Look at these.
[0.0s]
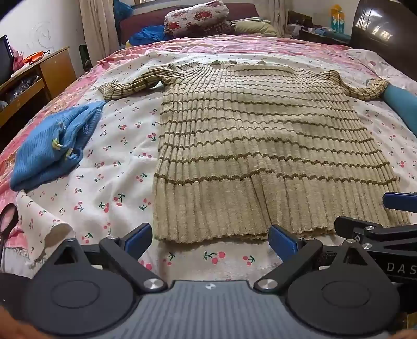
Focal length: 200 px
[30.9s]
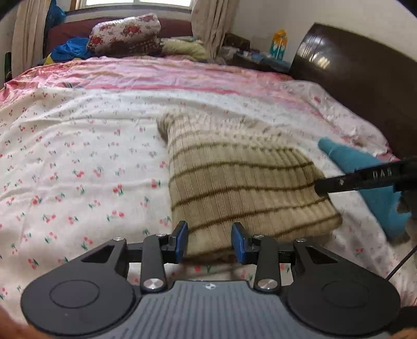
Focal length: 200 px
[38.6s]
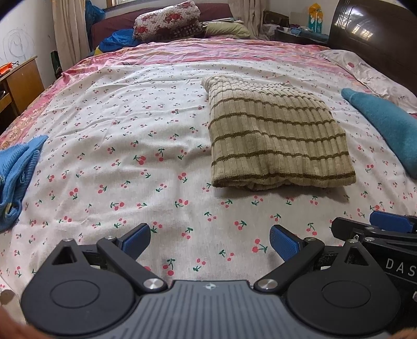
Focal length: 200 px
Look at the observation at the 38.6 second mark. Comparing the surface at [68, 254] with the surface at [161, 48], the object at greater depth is the surface at [161, 48].
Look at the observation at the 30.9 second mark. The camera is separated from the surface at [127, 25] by 101 centimeters.
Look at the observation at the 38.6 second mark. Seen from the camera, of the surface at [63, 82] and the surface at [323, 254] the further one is the surface at [63, 82].
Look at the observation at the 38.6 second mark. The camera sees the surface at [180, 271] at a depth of 16 centimeters.
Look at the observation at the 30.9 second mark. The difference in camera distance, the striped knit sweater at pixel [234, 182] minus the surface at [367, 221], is -10 centimeters.
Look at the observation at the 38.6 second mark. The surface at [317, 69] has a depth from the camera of 61 centimeters.
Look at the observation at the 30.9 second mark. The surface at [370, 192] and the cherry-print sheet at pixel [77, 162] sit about 52 centimeters from each other.
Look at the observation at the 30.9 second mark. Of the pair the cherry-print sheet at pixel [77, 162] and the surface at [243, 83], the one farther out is the surface at [243, 83].
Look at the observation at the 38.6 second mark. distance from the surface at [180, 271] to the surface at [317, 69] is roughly 84 centimeters
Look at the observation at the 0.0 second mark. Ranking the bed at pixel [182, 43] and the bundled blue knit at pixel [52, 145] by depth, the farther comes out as the bed.
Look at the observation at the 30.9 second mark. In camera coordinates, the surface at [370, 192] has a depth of 30 centimeters.
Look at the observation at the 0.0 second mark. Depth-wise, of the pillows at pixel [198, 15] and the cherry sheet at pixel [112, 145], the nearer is the cherry sheet.
